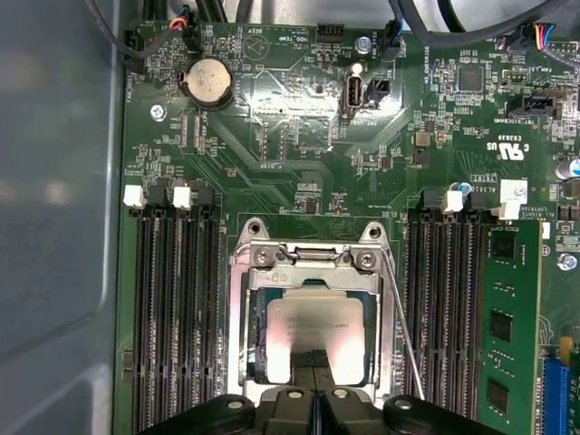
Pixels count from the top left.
Q1. how far away is the green board at (x=299, y=136) from the camera in this shot
A: 16.8 centimeters
B: 8.7 centimeters
A1. A

Q2. how far away is the cpu cover at (x=240, y=317) from the camera in this shot
A: 35.7 centimeters
B: 77.6 centimeters
C: 16.4 centimeters
D: 168.8 centimeters
A2. C

Q3. how far away is the surface at (x=433, y=23) from the camera in this shot
A: 18.2 centimeters
B: 31.9 centimeters
C: 55.7 centimeters
A3. A

Q4. how far away is the surface at (x=146, y=168) from the camera in this shot
A: 16.6 centimeters
B: 31.7 centimeters
C: 8.7 centimeters
A4. A

Q5. how far away is the surface at (x=38, y=209) from the camera in this shot
A: 2.9 centimeters
B: 5.8 centimeters
C: 11.5 centimeters
A5. C

